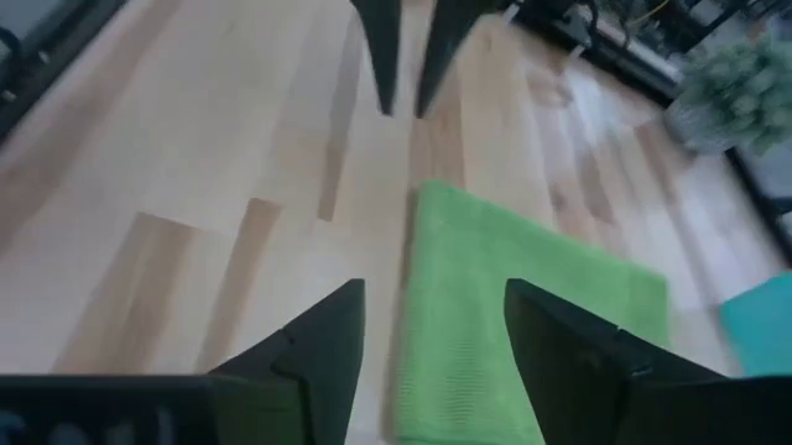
<question>Measure how far the green towel at (463, 406) sits above or below the gripper's centerline in the wrist view.
A) 9.8 centimeters up
B) 9.8 centimeters down</question>
<answer>B)</answer>
<question>remaining fingertip advance to the green towel at (463, 406)?
A) 5.7 centimeters
B) 3.3 centimeters
C) 10.0 centimeters</question>
<answer>A)</answer>
<question>For the green towel at (463, 406), what's the left/right correction for the gripper?
A) 2.2 centimeters to the right
B) 2.2 centimeters to the left</question>
<answer>A)</answer>
